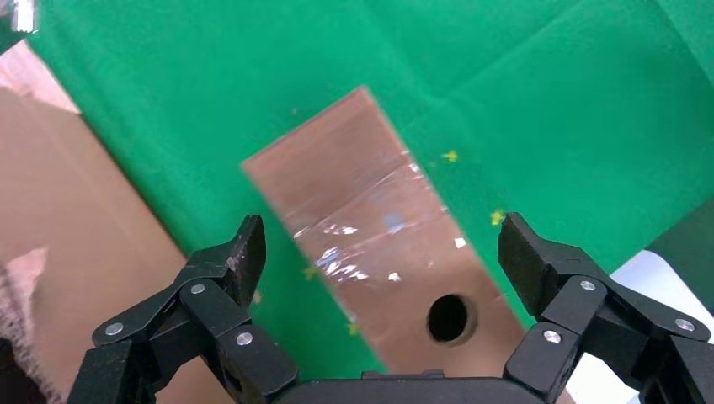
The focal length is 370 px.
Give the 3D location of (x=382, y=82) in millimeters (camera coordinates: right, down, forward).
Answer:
(22, -112, 332)

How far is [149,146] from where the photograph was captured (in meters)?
0.317

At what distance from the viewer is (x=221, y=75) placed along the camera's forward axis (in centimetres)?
31.6

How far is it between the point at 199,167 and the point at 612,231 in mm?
407

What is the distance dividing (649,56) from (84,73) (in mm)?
533

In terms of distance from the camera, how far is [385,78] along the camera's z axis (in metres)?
0.332

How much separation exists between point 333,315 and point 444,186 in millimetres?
159

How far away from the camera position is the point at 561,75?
0.353 m

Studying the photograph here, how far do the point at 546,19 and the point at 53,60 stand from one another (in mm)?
447

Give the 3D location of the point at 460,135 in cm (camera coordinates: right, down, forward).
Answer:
(9.6, -6.7, 34.3)

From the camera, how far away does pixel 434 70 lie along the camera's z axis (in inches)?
13.27

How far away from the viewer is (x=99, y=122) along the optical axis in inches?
12.35

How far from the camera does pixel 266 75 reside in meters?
0.320

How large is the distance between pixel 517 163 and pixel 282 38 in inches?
9.70

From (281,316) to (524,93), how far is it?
311mm

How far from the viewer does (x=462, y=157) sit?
0.345m

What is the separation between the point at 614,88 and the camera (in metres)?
0.362

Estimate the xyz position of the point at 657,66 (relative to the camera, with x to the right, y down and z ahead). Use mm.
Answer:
(303, -142, 367)
